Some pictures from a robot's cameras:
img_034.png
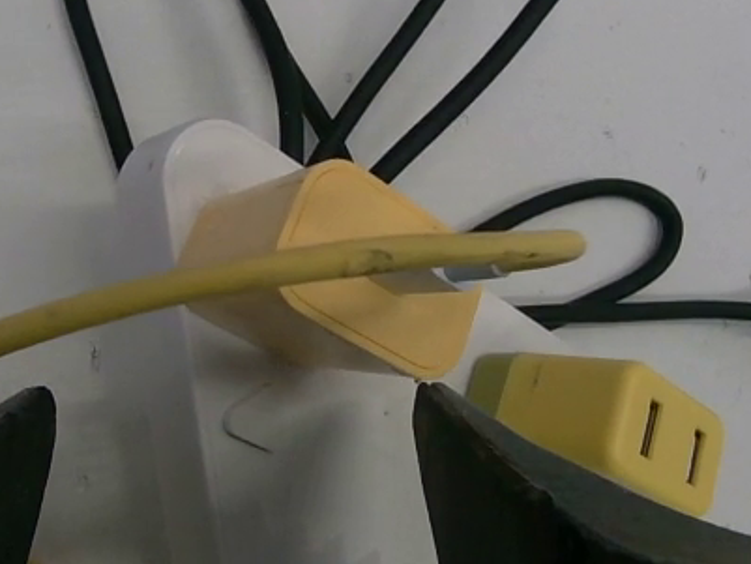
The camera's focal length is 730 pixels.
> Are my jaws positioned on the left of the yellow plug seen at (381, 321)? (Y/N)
Y
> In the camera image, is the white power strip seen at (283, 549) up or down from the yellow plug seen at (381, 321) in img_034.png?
Down
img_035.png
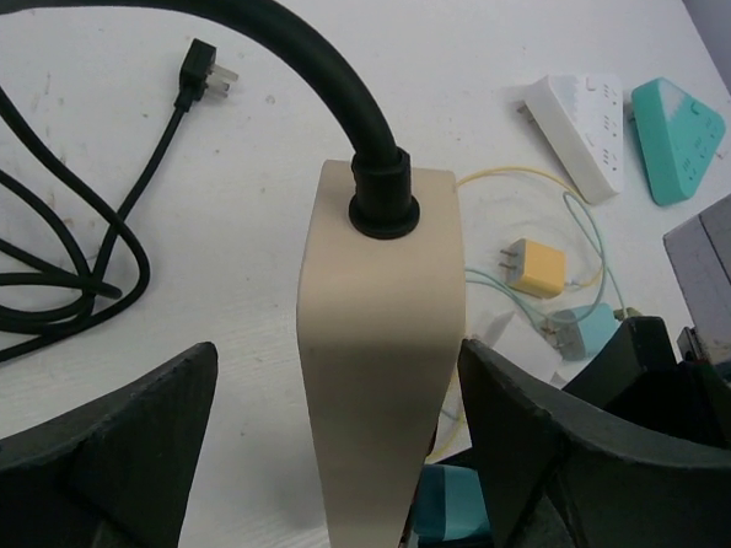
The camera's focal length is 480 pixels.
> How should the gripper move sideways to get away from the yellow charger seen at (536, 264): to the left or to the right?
Left
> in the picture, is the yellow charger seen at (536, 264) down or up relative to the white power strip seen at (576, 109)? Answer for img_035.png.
Down
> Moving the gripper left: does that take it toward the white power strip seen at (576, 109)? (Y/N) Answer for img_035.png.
N
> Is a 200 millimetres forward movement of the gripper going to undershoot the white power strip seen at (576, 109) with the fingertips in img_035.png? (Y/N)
Y
